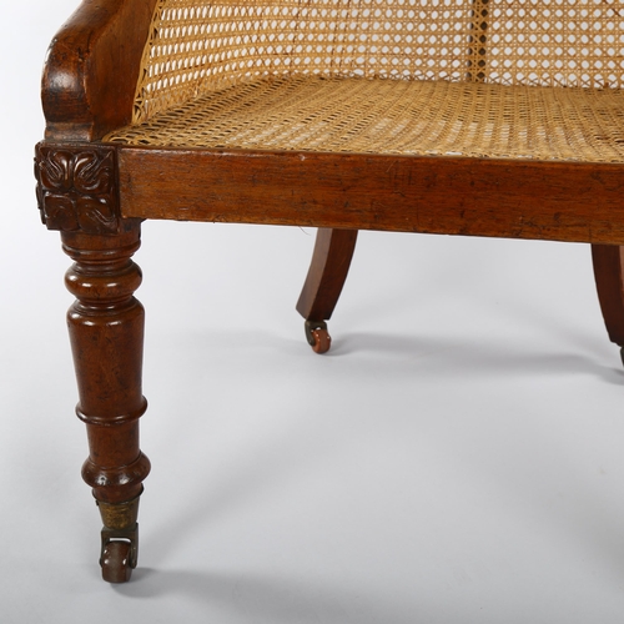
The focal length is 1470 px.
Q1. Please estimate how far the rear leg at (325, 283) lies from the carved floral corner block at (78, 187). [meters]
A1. 0.694 m

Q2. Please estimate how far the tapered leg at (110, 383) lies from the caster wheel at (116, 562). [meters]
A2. 0.176 m

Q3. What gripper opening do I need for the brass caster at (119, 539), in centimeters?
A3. The brass caster at (119, 539): about 3.3 cm.

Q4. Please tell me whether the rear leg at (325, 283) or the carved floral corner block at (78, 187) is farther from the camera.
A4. The more distant is the rear leg.

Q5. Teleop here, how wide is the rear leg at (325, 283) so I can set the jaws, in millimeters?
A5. Best guess: 47 mm.

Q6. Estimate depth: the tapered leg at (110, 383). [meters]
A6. Somewhere near 1.280 m.

